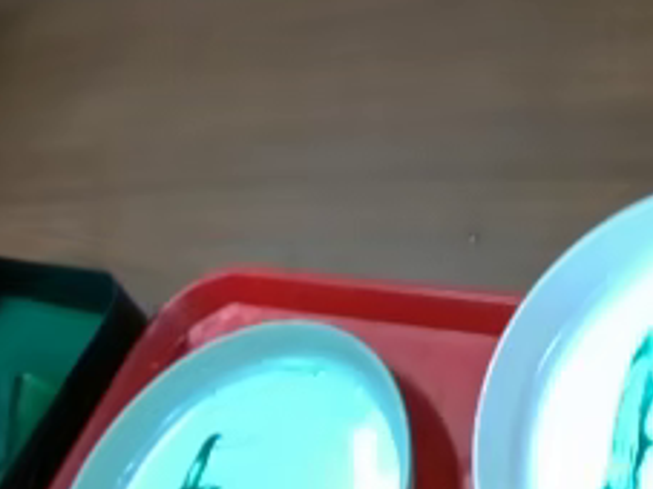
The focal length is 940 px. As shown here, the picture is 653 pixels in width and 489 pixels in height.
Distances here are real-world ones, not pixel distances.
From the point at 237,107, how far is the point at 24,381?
22.2 centimetres

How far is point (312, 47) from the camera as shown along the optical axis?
0.636 m

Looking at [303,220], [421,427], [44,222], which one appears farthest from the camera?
[44,222]

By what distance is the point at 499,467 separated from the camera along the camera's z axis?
33.3 centimetres

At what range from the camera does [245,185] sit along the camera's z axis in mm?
577

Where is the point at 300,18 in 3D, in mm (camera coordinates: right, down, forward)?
(-15, -157, 668)

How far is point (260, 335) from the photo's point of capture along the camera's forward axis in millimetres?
454

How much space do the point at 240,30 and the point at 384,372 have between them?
38.1 centimetres

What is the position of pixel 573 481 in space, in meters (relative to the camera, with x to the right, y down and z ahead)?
(0.089, 0.085, 0.323)

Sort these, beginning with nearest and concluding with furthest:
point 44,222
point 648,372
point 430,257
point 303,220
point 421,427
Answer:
point 648,372 < point 421,427 < point 430,257 < point 303,220 < point 44,222

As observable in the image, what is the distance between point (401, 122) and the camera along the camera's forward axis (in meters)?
0.534

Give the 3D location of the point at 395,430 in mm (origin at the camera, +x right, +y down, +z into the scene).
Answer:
(30, 77, 386)

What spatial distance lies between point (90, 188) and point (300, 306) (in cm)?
25.3

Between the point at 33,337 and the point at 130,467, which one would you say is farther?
the point at 33,337

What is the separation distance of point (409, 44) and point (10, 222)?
317 mm

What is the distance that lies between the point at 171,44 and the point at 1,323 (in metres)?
0.254

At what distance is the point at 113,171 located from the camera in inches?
26.43

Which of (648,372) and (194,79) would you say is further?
(194,79)

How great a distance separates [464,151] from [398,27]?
0.141 meters

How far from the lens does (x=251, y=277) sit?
1.624 feet

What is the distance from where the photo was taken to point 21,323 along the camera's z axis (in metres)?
0.602

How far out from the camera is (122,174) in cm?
66.2

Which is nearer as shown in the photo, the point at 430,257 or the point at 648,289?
the point at 648,289
